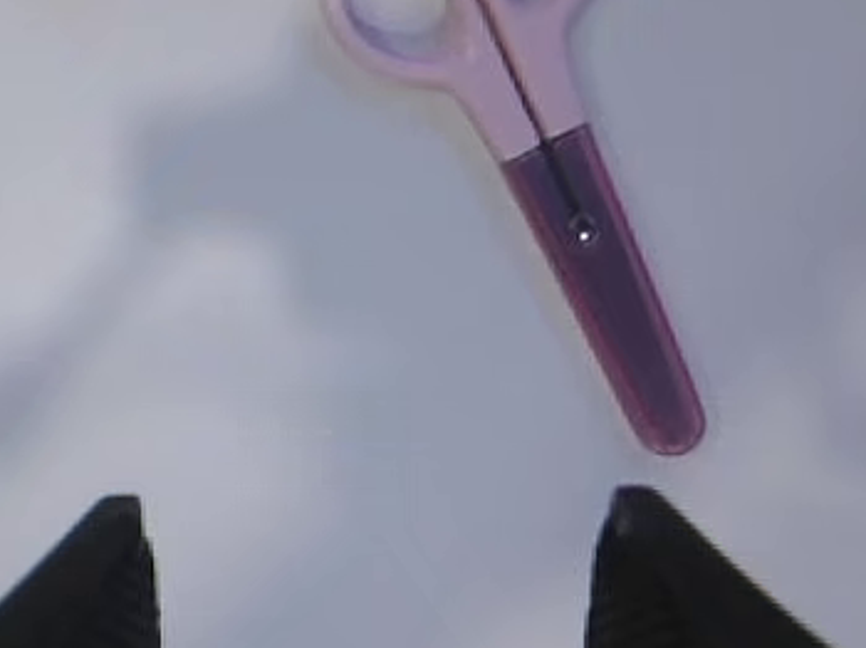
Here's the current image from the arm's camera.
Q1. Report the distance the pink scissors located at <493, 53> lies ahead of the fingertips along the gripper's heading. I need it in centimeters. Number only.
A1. 12.1

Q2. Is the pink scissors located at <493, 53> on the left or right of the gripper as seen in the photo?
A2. right

